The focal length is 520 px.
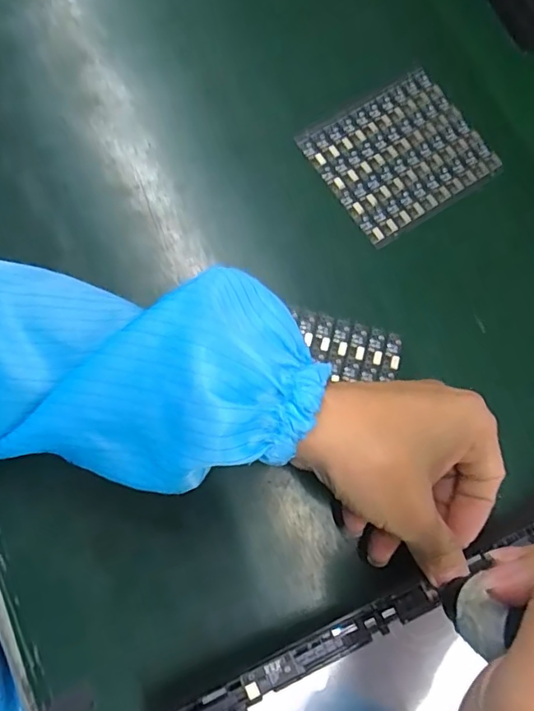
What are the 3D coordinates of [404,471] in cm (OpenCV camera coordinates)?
(5.6, 4.8, 21.1)

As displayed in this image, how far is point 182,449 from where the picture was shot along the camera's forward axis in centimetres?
19.1

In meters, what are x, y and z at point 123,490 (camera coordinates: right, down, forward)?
(-0.074, 0.070, 0.263)

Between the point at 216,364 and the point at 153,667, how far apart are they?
0.165 m

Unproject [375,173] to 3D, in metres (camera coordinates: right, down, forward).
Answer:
(0.066, -0.110, 0.325)

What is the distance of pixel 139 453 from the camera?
0.666 ft

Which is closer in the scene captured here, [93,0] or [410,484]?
[410,484]

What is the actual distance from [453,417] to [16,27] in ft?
1.185

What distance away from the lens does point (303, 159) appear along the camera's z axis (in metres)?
0.325

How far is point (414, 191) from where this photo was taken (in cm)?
32.3

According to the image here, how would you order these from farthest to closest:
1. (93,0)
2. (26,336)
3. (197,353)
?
(93,0)
(26,336)
(197,353)

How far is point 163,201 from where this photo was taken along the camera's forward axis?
31.5 centimetres

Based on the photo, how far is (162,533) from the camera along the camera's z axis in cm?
26.0

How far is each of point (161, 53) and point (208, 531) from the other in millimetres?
293

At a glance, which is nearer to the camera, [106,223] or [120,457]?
[120,457]

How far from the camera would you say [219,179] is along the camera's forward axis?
320mm

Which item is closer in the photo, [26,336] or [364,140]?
[26,336]

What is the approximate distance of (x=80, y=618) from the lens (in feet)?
0.818

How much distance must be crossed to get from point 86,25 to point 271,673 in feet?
1.285

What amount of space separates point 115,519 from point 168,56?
283 millimetres

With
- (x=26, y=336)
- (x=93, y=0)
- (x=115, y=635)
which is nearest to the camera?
(x=26, y=336)

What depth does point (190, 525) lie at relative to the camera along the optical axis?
0.863ft

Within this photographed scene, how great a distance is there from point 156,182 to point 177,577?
8.91 inches
